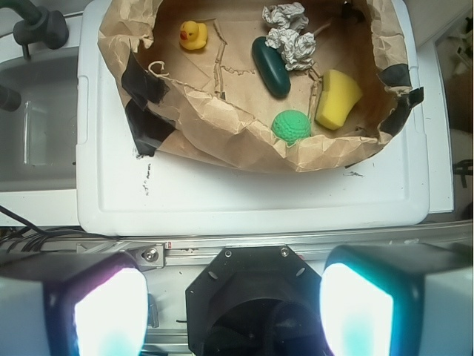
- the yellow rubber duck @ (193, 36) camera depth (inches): 10
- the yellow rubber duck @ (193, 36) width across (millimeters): 30
